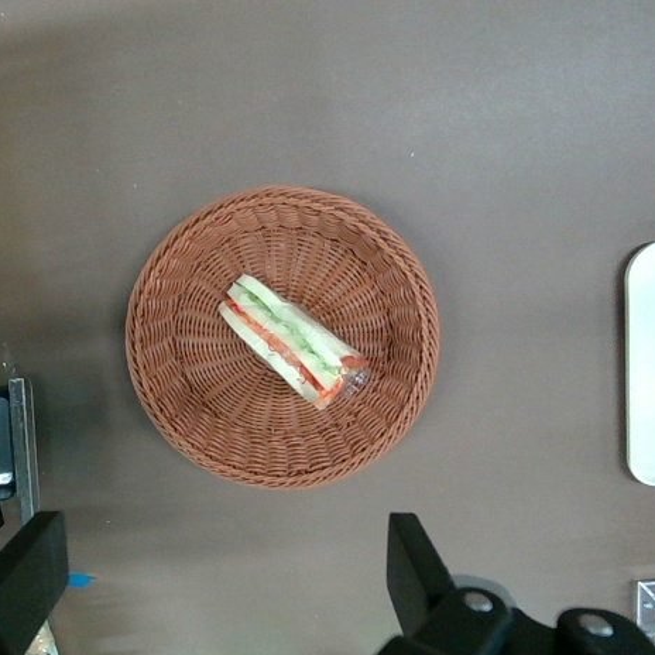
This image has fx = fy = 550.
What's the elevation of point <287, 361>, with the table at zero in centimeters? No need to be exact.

10

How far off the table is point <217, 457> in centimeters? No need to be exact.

5

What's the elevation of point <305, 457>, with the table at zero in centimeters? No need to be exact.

3

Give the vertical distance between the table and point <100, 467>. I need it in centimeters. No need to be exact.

0

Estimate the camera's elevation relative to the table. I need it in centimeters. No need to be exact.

55

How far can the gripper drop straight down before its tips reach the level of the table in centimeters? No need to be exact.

41

